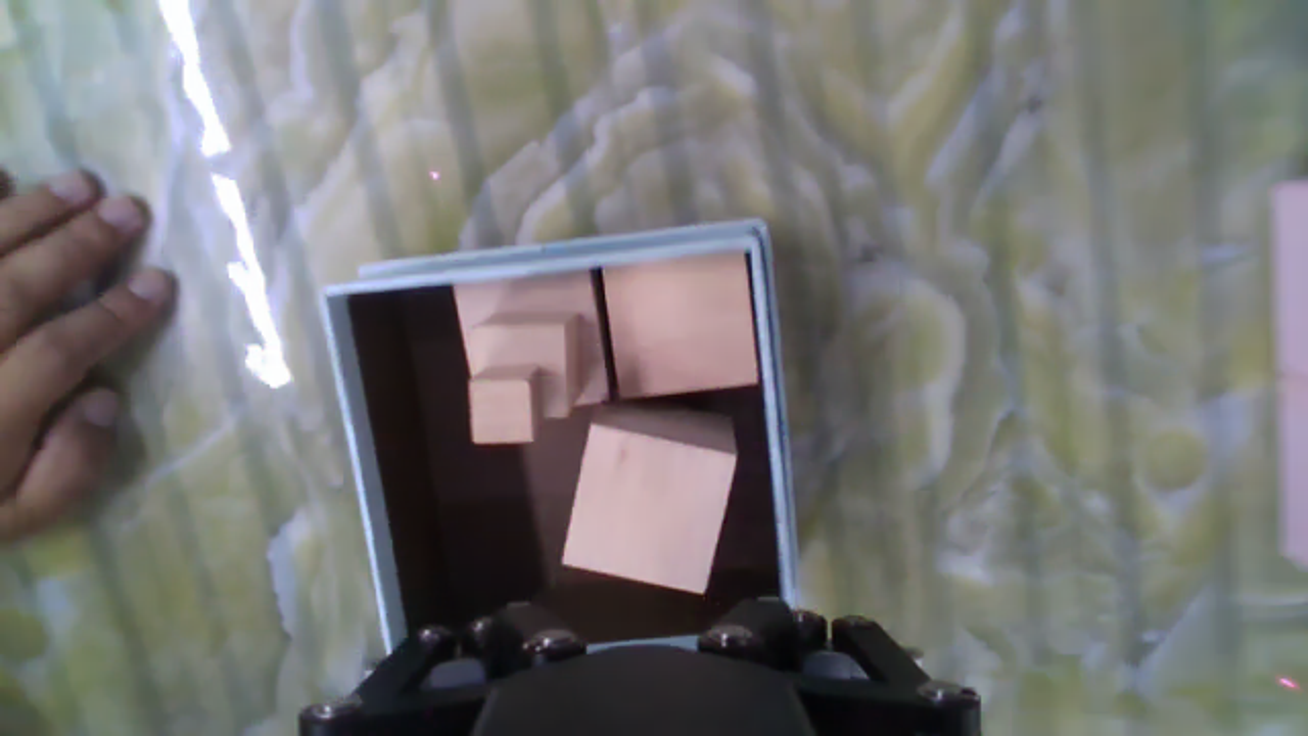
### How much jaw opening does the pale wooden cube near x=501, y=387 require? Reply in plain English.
20 millimeters, roughly.

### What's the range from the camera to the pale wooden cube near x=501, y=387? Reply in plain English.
The camera is 276 millimeters from the pale wooden cube near x=501, y=387.

